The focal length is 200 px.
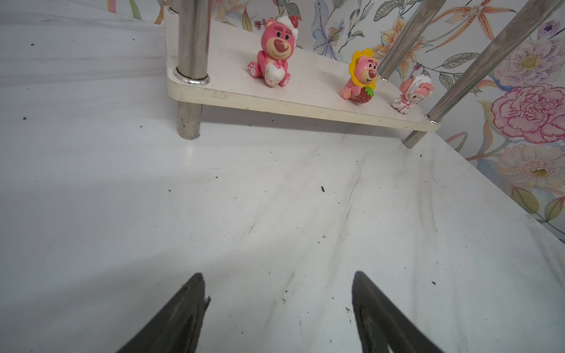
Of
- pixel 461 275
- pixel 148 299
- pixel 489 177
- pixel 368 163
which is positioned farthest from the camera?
pixel 489 177

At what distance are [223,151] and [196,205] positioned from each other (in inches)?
2.93

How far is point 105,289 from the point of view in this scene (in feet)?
0.399

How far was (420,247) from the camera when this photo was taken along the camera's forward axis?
25.3 centimetres

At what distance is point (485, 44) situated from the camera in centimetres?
55.9

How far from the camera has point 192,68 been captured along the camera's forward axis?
0.174 m

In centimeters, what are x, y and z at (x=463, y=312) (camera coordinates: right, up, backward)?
(19.8, -14.2, -21.3)

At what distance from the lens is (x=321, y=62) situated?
37.8cm

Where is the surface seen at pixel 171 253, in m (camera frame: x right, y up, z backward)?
(-0.081, -0.057, -0.147)

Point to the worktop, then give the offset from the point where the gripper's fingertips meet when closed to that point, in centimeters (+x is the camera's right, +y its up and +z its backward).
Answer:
(244, 199), offset (-3.5, 2.5, -10.7)

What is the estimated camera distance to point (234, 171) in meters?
0.218

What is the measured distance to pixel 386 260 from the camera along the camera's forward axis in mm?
219

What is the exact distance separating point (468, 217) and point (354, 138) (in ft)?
0.772

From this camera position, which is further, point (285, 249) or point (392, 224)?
point (392, 224)

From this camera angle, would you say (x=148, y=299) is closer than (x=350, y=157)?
Yes

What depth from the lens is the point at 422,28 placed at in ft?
1.411

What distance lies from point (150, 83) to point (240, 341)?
0.945 ft

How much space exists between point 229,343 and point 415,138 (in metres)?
0.482
